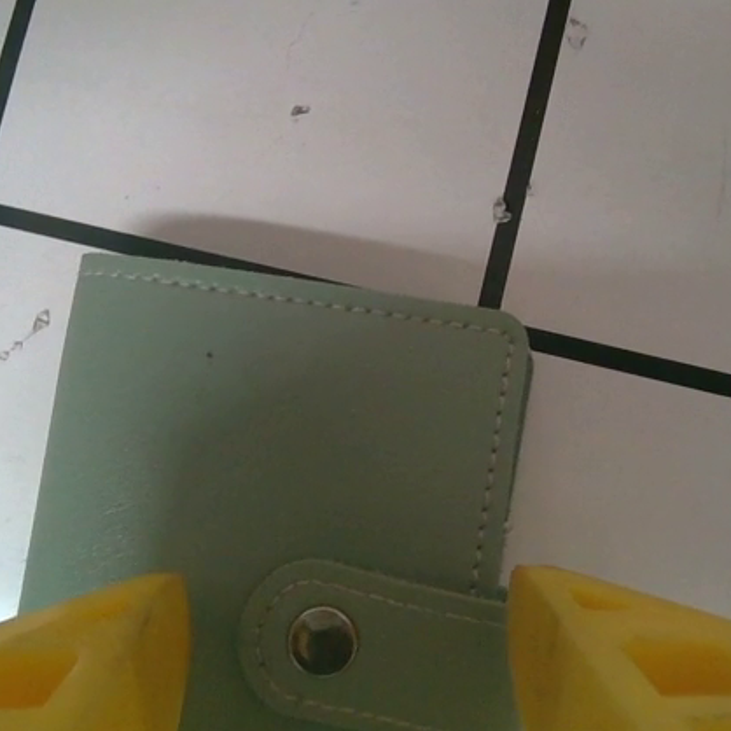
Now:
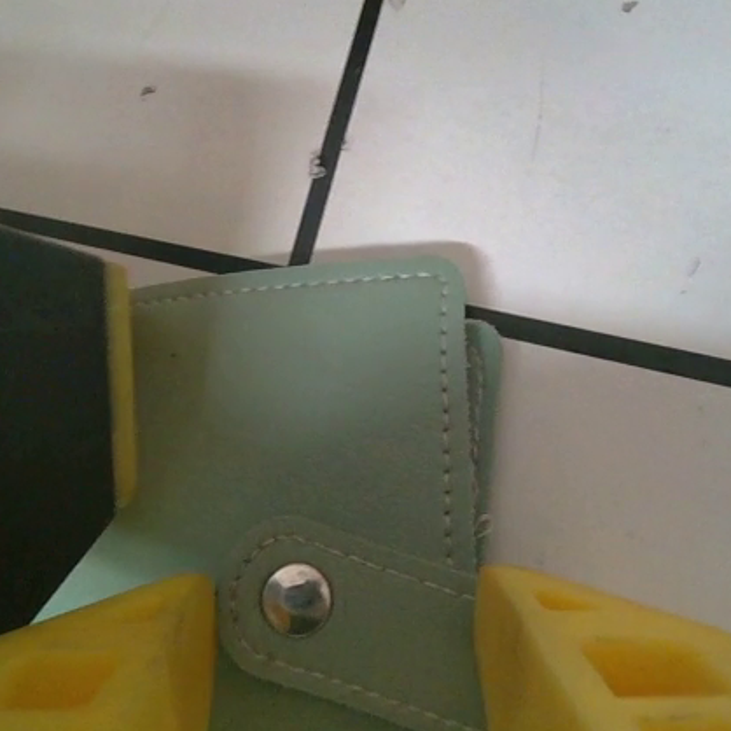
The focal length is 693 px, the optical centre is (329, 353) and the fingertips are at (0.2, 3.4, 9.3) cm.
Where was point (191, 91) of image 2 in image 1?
[351, 117]
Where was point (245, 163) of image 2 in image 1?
[422, 201]
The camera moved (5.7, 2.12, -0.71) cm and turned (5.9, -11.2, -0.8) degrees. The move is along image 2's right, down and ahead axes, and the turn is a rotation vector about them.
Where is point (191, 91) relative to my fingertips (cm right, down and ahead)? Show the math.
Match in image 1: (351, 117)
Lens distortion: small
Without the rotation = (351, 117) rotated by (-5.9, 11.2, 0.8) degrees = (489, 191)
Disparity in x = 489 - 191 = 298 px
Pixels from centre = 489 - 329 = 160 px
Depth = (focal length × move right - pixels from centre × move ahead) / disparity = (693 × 5.7 - 160 × (-0.71)) / 298 = (3950.1 - (-113.6)) / 298 = 4063.7 / 298 = 13.6 cm
Right of the camera = (x - centre x) × depth / focal length = (191 - 329) × 13.6 / 693 = -2.7 cm
Down from the camera = (y - centre y) × depth / focal length = (91 - 353) × 13.6 / 693 = -5.1 cm
From the fingertips = (right, down, depth) - fingertips = (-2.7, -5.1, 13.6) - (0.2, 3.4, 9.3) = (-2.9, -8.5, 4.3) cm
Between the fingers? no
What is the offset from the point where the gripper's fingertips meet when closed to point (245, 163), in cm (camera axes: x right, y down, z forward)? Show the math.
Match in image 1: (422, 201)
Lens distortion: small
Without the rotation = (422, 201) rotated by (-5.9, 11.2, 0.8) degrees = (564, 272)
Disparity in x = 564 - 245 = 319 px
Pixels from centre = 564 - 329 = 235 px
Depth = (focal length × move right - pixels from centre × move ahead) / disparity = (693 × 5.7 - 235 × (-0.71)) / 319 = (3950.1 - (-166.85)) / 319 = 4116.95 / 319 = 12.9 cm
Right of the camera = (x - centre x) × depth / focal length = (245 - 329) × 12.9 / 693 = -1.6 cm
Down from the camera = (y - centre y) × depth / focal length = (163 - 353) × 12.9 / 693 = -3.5 cm
From the fingertips = (right, down, depth) - fingertips = (-1.6, -3.5, 12.9) - (0.2, 3.4, 9.3) = (-1.8, -6.9, 3.6) cm
Between the fingers? no
